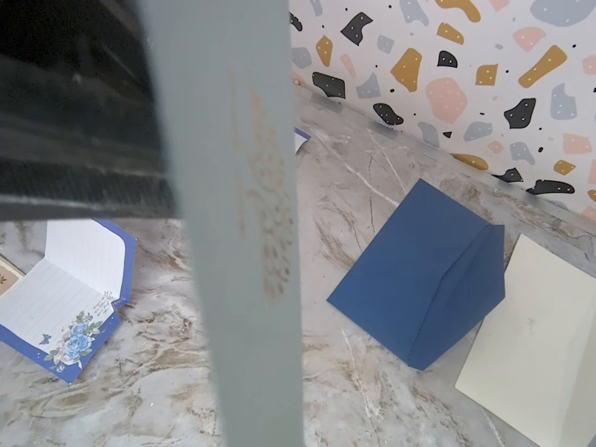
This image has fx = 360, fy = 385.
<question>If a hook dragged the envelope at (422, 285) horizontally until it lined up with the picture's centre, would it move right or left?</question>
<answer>left</answer>
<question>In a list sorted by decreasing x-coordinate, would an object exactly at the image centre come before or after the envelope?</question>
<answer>after</answer>
